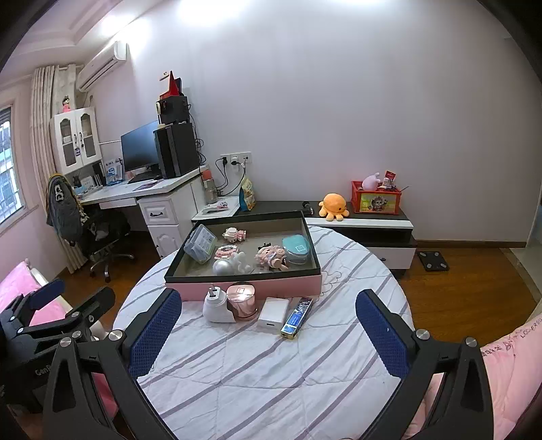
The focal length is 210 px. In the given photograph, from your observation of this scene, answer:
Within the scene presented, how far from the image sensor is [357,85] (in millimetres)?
1065

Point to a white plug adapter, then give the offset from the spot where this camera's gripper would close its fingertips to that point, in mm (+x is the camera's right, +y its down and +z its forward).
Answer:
[216, 306], offset (-80, 80, 177)

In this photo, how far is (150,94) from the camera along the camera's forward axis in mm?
1345

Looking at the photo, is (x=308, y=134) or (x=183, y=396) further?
(x=308, y=134)

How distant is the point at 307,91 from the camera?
1.168m

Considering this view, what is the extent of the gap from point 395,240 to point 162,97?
1.868 metres

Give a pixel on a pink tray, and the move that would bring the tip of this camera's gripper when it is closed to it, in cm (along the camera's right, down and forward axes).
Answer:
[244, 268], offset (-4.5, 3.3, 26.2)

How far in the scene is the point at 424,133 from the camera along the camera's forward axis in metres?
1.082

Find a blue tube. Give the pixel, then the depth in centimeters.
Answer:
[297, 316], 30.4 centimeters

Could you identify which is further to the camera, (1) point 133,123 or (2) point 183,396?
(1) point 133,123

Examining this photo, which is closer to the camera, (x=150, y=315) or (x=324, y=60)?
(x=150, y=315)

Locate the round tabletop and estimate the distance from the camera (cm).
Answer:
(257,372), 23.7 cm

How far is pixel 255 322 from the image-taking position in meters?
0.316

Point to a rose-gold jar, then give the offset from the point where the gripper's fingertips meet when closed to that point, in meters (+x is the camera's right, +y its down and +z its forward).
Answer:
(242, 301), offset (-0.038, 0.068, 0.173)

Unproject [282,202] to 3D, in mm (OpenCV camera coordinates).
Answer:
(110, -225, 1559)

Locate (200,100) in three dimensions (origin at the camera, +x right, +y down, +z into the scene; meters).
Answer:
(-0.518, -1.021, 1.325)

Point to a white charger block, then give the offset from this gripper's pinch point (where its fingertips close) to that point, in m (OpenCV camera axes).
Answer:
[273, 312], offset (0.009, 0.090, 0.181)

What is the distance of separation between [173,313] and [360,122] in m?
1.523

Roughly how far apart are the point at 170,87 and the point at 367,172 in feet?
5.042

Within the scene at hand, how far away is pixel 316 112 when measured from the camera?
123.4 centimetres

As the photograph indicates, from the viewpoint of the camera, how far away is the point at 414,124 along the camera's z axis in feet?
3.542

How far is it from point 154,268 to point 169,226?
90.0 centimetres

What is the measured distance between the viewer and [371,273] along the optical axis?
375 millimetres
